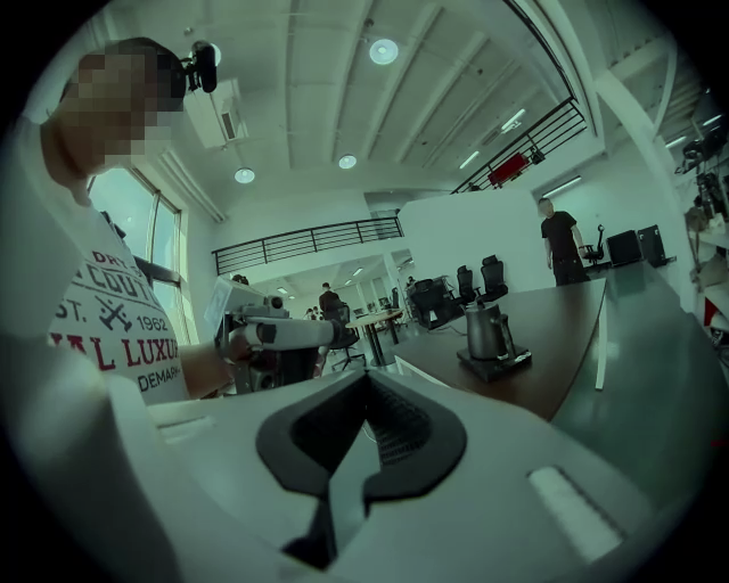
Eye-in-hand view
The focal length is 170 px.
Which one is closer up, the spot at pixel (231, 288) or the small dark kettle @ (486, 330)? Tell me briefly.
Closer: the spot at pixel (231, 288)

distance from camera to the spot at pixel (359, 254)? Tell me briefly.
Approximately 15.5 feet.

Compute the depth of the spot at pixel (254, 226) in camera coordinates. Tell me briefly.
Roughly 13.7 feet.

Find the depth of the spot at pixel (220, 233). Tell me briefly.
12.7 feet from the camera.

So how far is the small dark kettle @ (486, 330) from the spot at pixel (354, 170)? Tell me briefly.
Around 21.1 feet.

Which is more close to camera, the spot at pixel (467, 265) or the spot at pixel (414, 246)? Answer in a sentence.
The spot at pixel (467, 265) sits closer.

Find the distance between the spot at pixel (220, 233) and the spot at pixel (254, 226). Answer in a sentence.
I get 3.4 feet.

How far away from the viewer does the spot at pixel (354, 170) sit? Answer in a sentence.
The spot at pixel (354, 170) sits about 17.2 feet away.

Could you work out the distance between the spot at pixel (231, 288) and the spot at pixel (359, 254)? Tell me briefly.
Around 15.2 feet, point to point.

